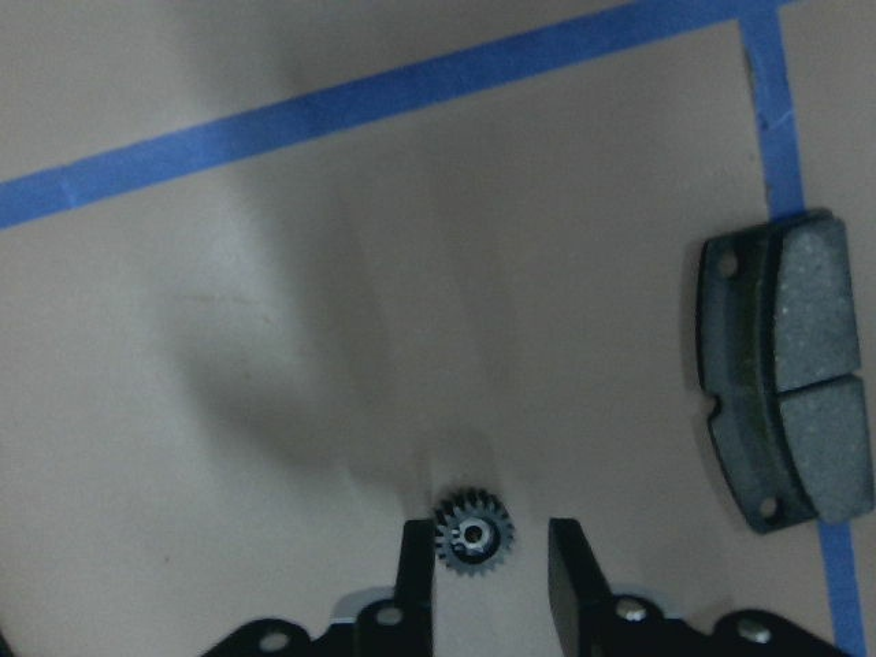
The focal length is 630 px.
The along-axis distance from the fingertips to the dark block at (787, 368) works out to 0.013 m.
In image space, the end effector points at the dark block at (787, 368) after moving up.
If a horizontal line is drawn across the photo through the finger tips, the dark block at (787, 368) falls above it.
